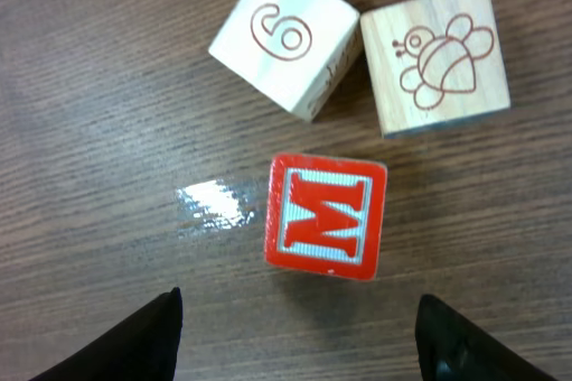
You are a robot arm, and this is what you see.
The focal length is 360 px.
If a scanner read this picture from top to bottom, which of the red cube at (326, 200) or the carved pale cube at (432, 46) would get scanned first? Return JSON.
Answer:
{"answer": "the carved pale cube"}
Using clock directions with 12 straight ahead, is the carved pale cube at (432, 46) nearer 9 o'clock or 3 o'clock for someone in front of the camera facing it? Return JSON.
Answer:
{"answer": "9 o'clock"}
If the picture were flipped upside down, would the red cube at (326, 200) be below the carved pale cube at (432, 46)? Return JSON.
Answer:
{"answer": "no"}
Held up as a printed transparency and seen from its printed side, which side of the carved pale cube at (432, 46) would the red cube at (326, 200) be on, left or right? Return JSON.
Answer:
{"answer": "left"}
